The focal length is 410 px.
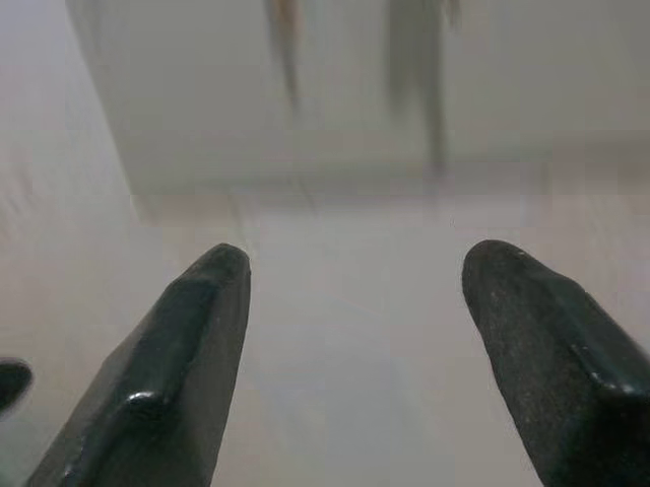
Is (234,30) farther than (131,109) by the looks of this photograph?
No

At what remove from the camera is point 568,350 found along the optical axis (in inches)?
2.41

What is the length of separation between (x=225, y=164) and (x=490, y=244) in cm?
17.8

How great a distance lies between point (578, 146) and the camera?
15.8 centimetres

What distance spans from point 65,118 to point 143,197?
8.5 centimetres

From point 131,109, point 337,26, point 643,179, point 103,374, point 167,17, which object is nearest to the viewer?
point 103,374

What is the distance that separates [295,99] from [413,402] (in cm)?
17.9

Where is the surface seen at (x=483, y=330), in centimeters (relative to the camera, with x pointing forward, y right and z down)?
(9.1, 3.6, 2.1)

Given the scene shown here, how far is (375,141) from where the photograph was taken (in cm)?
19.2

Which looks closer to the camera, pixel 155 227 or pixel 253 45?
pixel 253 45

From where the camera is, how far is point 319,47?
0.616ft

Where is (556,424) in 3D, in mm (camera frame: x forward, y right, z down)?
(64, 36, 29)

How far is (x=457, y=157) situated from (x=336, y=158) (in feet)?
0.19

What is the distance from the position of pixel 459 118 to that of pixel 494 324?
0.11 m

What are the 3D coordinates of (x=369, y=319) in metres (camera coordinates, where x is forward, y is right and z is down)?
(0.234, 0.026, 0.047)

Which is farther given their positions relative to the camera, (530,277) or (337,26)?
(337,26)

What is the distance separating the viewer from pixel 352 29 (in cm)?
17.9

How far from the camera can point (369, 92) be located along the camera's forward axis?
0.608 ft

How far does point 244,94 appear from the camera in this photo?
0.22 metres

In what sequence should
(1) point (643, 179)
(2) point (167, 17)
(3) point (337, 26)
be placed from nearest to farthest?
(1) point (643, 179) < (3) point (337, 26) < (2) point (167, 17)

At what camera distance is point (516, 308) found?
0.250 feet

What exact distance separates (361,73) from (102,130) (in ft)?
0.64

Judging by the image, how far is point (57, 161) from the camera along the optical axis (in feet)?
1.07
